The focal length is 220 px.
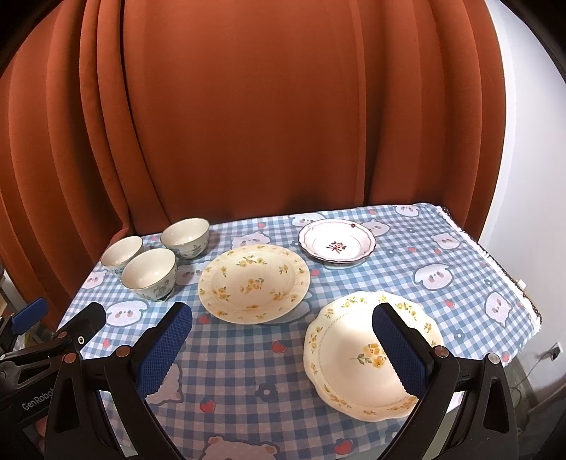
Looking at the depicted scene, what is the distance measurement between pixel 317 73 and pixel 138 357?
58.7 centimetres

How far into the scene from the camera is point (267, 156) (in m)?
0.53

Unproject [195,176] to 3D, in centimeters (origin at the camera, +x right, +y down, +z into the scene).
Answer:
(-23.2, -17.8, 53.6)

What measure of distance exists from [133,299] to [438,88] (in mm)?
1030

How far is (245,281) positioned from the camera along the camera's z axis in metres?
0.42

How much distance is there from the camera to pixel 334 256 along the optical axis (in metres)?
0.47

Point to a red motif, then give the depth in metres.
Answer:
[336,244], 0.502 metres

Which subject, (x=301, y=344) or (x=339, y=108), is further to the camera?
(x=339, y=108)

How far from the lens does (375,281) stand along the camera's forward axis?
1.318 ft

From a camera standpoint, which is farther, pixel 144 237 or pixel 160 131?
pixel 144 237

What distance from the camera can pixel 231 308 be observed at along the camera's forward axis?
0.34 meters

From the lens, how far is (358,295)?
0.33 meters

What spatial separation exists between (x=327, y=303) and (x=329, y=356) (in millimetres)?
111

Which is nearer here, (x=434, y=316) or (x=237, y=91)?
(x=434, y=316)

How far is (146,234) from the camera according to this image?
611mm

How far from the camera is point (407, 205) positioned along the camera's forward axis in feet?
2.07

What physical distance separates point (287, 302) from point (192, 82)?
1.740ft

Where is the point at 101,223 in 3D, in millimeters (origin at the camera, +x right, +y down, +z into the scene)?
(-620, -66, 557)
